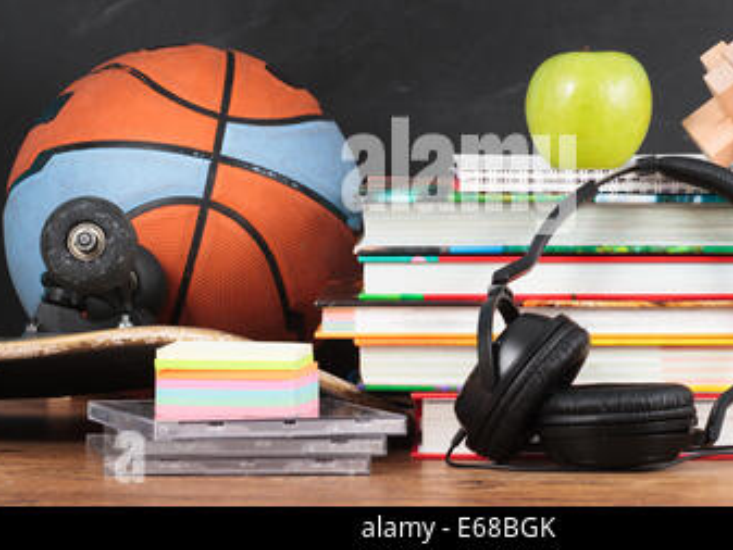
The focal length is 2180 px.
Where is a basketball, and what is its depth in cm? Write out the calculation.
Pixel: (196, 185)
Endpoints: (31, 129), (353, 242)
Apparent span = √((353 − 31)² + (242 − 129)²) = 341 px
Physical span ≈ 19.7 cm
Depth = focal length × physical span ÷ apparent span = 2180 × 19.7 ÷ 341 = 125.9 cm
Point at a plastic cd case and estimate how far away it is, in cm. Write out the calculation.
Pixel: (251, 429)
Endpoints: (90, 418), (405, 425)
Apparent span = √((405 − 90)² + (425 − 418)²) = 315 px
Physical span ≈ 15.9 cm
Depth = focal length × physical span ÷ apparent span = 2180 × 15.9 ÷ 315 = 110.0 cm
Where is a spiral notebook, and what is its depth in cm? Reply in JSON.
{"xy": [570, 179], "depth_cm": 113.3}
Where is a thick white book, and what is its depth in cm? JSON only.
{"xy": [590, 320], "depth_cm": 113.1}
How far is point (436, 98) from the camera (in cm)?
147.4
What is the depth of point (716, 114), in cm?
118.4
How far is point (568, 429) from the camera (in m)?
1.071
